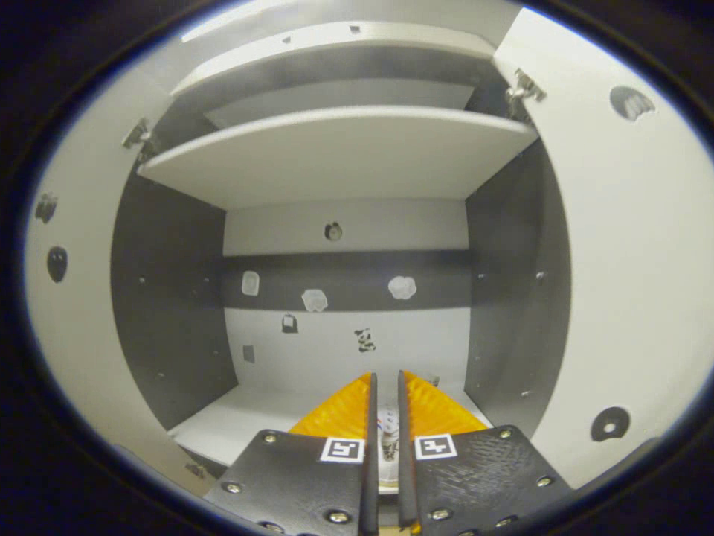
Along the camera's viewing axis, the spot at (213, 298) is 42.1 cm out.
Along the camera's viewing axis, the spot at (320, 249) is 43.9 cm out.
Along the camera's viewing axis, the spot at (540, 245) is 19.4 cm out.
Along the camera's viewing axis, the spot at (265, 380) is 44.0 cm out.
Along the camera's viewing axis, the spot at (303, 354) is 43.3 cm out.
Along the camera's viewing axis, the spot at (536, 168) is 17.7 cm out.
